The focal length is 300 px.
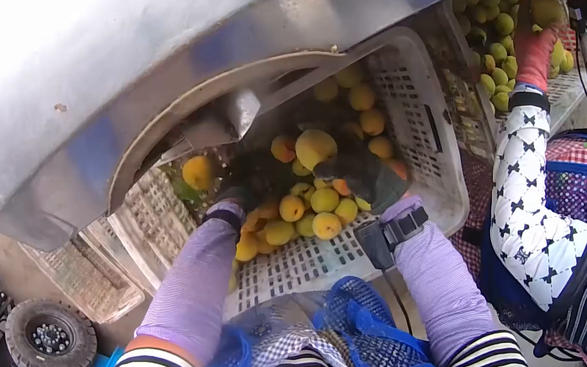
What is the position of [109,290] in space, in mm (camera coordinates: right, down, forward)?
(-851, 531, 1174)

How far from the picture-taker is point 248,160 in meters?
0.658

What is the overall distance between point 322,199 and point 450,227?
264 mm

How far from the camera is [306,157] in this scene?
0.393m

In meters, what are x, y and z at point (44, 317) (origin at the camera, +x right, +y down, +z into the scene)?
(-1.670, 0.992, 1.408)

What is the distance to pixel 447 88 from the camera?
0.525 m

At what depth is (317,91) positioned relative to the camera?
1.994 ft

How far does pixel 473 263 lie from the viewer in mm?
516

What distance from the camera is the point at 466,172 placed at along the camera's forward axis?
1.997ft

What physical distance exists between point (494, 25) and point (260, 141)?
721 millimetres

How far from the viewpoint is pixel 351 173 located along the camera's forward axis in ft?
1.210

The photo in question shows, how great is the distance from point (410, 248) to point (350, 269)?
6.27 inches

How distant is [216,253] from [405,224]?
252 millimetres

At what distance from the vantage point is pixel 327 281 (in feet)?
1.649

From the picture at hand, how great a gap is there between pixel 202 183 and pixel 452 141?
46.6cm

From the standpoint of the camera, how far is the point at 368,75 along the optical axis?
58.2cm

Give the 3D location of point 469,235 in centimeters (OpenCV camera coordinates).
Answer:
(34.9, 10.4, 51.4)

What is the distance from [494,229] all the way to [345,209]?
0.324 meters
